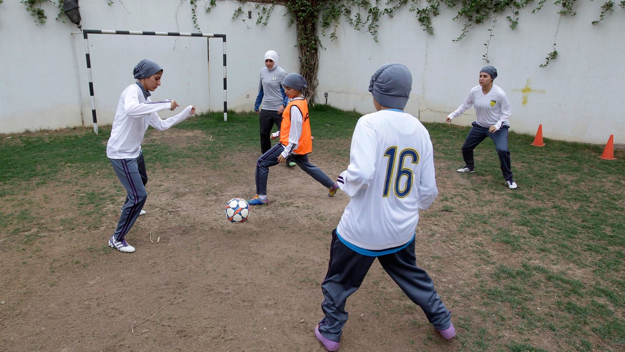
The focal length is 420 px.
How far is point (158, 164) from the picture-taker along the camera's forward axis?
739 cm

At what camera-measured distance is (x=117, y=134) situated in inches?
167

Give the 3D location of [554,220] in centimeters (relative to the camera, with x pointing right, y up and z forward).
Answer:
(303, -56, 527)

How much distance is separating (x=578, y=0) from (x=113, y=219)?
9.33 metres

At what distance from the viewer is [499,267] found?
13.7 ft

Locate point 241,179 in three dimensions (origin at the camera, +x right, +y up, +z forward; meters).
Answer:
(-1.13, -0.05, 6.76)

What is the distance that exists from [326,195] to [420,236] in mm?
1719

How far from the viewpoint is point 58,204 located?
552 centimetres

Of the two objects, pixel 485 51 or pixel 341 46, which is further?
pixel 341 46

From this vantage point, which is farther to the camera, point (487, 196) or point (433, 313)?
point (487, 196)

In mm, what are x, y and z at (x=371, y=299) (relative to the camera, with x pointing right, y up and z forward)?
(511, -1067, 3637)

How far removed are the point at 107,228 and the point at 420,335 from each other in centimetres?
368

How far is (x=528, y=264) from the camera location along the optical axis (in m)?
4.23

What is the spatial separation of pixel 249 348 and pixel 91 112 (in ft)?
29.2

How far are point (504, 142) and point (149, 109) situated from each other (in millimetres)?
5124

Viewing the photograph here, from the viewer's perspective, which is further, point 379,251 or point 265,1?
point 265,1

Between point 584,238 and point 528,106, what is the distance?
5467mm

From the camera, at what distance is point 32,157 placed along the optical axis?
745 centimetres

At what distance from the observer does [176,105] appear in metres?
4.20

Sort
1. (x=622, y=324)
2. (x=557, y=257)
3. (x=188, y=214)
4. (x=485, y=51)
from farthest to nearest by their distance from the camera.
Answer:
1. (x=485, y=51)
2. (x=188, y=214)
3. (x=557, y=257)
4. (x=622, y=324)

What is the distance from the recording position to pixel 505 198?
604 cm

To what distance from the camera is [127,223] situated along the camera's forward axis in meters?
4.32

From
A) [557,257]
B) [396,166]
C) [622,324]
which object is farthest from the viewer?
[557,257]
